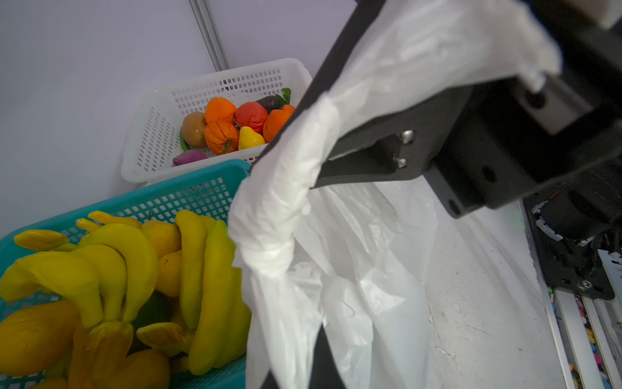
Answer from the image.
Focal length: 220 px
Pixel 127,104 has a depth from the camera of 43.8 centimeters.
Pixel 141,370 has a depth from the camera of 21.8 centimeters.
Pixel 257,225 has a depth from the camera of 6.3 centimeters.
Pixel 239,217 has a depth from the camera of 6.6 centimeters.
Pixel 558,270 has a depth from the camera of 30.9 centimeters.
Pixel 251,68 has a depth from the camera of 50.0 centimeters.
